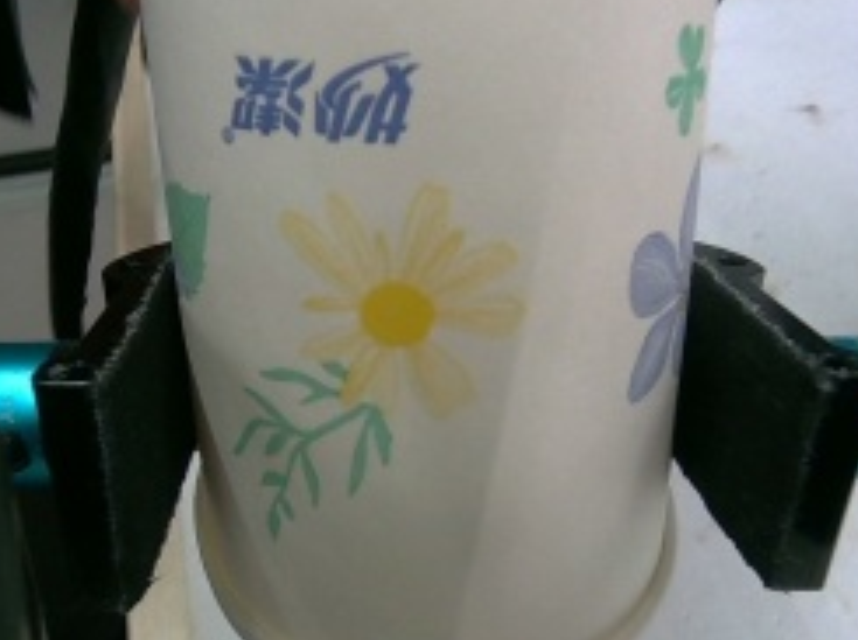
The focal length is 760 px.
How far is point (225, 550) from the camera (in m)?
0.095
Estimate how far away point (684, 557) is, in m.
0.177
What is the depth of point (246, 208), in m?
0.073
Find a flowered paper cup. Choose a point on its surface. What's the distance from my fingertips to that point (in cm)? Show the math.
Where the fingertips would meet: pixel (423, 379), depth: about 11.2 cm
Flowered paper cup: pixel (429, 75), depth: about 6.5 cm
Ahead = object depth - fingertip depth = 6.5 - 11.2 = -4.7 cm
Right of the fingertips: about -0.3 cm
Down from the fingertips: about -2.9 cm
Total distance = sqrt(ahead^2 + right^2 + down^2) = sqrt((-4.7)^2 + (-0.3)^2 + (-2.9)^2) = 5.5 cm
